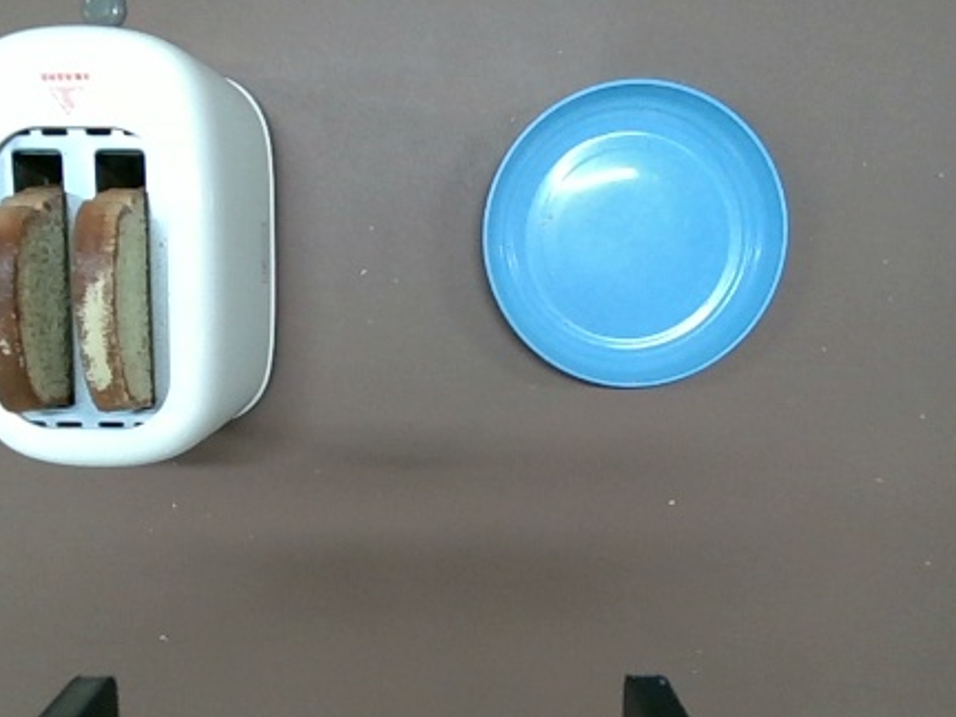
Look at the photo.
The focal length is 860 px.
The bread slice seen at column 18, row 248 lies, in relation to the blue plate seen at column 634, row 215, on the left side of it in the image.
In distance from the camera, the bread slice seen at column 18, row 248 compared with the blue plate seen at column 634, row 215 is closer.
